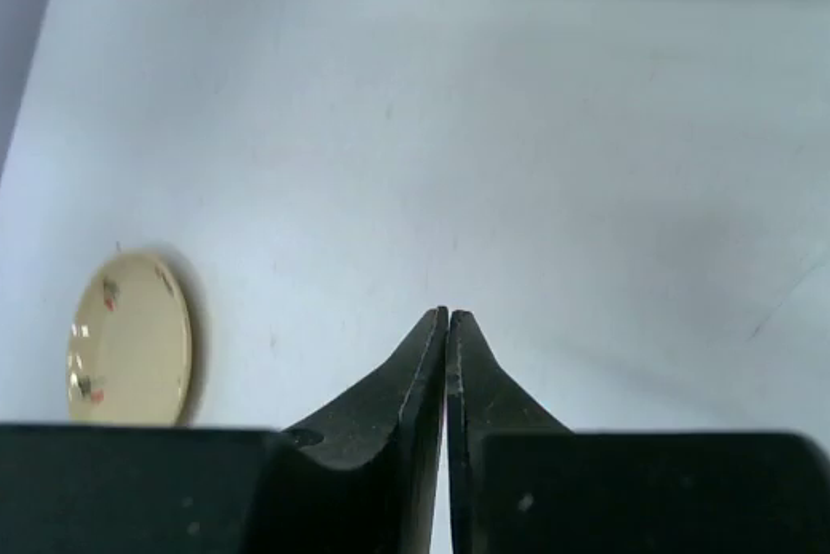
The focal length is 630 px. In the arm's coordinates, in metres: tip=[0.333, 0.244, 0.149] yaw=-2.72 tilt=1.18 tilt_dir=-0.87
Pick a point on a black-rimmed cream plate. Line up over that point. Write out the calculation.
Black-rimmed cream plate: pixel (128, 355)
Where the gripper would land: (630, 353)
Gap right in the picture ~ -0.370 m
Gap up in the picture ~ 0.006 m
Picture right, in the arm's axes = (cos(yaw), sin(yaw)) = (cos(-2.72), sin(-2.72)) = (-0.912, -0.409)
Picture up, in the arm's axes = (-sin(yaw), cos(yaw)) = (0.409, -0.912)
Move = gap right * picture right + gap up * picture up = -0.370 * (-0.912, -0.409) + 0.006 * (0.409, -0.912) = (0.340, 0.146) m
Target = tip + move = (0.333, 0.244) + (0.340, 0.146) = (0.673, 0.390) m
Distance to move = sqrt(0.340**2 + 0.146**2) = 0.370 m
Lined up before moving (within 0.02 m)? 0.370 >= 0.02, so no
